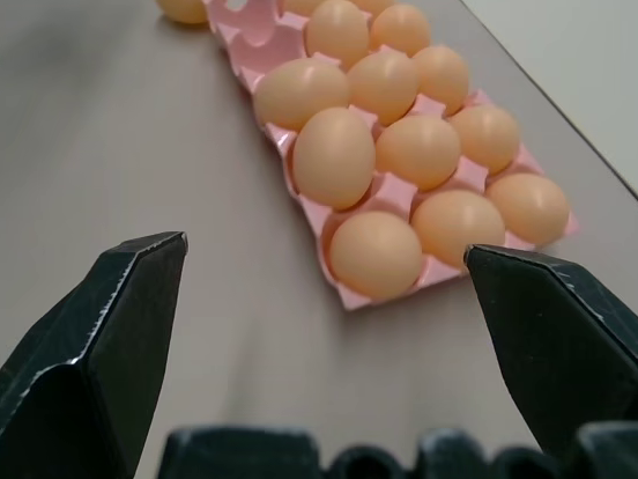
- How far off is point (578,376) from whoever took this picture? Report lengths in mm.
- 70 mm
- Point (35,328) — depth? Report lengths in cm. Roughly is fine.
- 6 cm
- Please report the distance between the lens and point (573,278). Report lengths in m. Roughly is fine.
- 0.07 m
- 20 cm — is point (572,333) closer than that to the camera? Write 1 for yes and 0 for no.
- 1
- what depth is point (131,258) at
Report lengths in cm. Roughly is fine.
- 7 cm
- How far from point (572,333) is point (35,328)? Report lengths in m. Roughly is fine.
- 0.08 m
